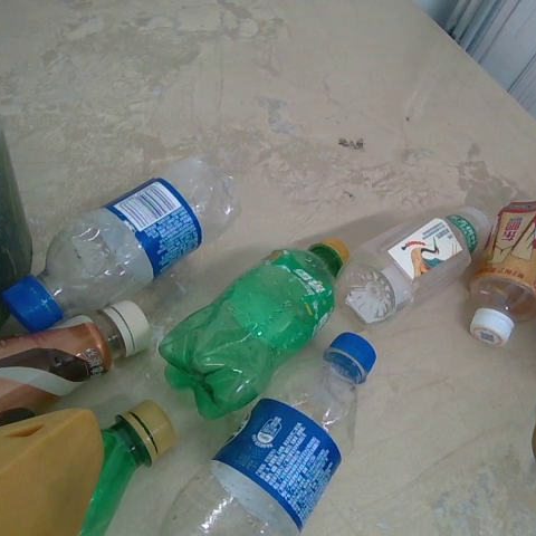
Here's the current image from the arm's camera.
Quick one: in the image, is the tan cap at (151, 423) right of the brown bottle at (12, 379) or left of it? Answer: right
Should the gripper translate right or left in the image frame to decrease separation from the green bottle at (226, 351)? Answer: left
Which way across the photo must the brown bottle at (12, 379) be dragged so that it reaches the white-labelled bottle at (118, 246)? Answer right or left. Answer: right
